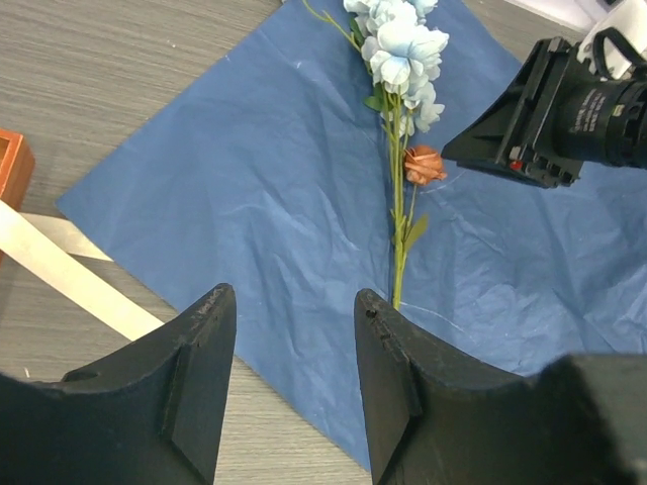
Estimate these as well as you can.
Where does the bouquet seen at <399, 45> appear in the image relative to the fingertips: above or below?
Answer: Above.
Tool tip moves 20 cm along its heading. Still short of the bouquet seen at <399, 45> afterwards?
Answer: Yes.
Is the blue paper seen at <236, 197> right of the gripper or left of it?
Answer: Left.
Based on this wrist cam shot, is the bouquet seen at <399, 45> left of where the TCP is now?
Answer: No.
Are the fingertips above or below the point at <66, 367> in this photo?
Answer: Above.
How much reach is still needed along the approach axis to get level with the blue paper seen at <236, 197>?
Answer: 20.5 cm.
